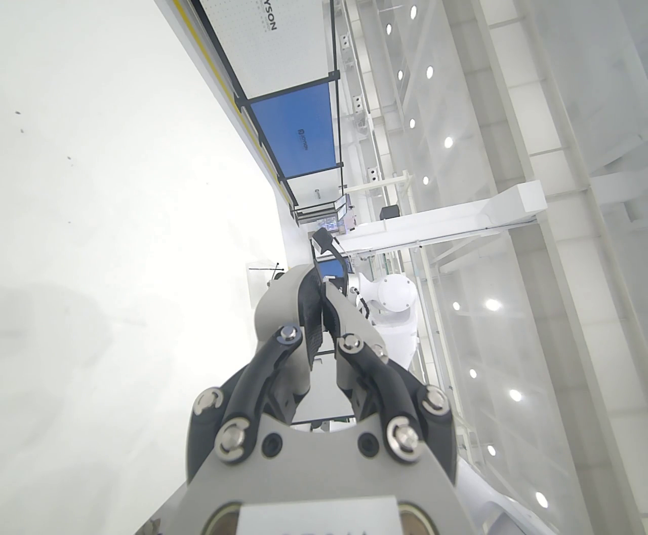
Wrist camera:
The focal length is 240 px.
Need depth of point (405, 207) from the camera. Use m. ~5.65 metres.
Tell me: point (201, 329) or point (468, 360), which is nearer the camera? Point (201, 329).
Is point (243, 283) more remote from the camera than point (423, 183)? No.
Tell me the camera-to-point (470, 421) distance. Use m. ~4.43 metres.
